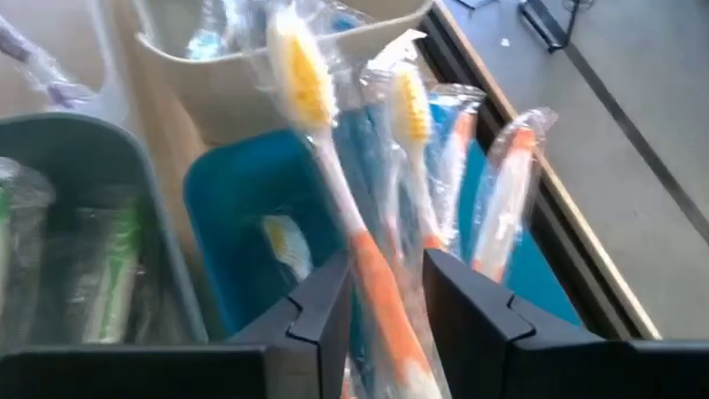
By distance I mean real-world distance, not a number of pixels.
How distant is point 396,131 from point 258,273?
102 mm

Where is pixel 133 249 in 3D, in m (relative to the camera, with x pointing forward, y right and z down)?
(0.166, -0.099, 0.022)

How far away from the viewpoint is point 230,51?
0.632 ft

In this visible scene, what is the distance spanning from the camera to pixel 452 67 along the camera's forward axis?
250mm

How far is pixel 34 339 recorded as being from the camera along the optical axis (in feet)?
0.485

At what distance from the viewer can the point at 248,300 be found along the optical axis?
7.19 inches

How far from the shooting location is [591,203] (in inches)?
49.76

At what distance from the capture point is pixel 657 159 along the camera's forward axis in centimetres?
138.4

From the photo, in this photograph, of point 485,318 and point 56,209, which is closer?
point 485,318

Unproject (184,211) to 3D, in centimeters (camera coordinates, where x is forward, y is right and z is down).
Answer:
(20.2, -9.3, 0.7)

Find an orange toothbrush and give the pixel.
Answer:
(356, 240)

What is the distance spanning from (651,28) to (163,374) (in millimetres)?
2310

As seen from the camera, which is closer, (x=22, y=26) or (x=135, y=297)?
(x=135, y=297)

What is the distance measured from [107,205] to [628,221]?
152.1 cm

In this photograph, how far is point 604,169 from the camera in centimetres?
132.8

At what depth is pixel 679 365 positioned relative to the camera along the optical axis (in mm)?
34

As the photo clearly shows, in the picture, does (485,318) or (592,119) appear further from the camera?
(592,119)

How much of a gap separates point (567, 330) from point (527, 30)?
1794 mm
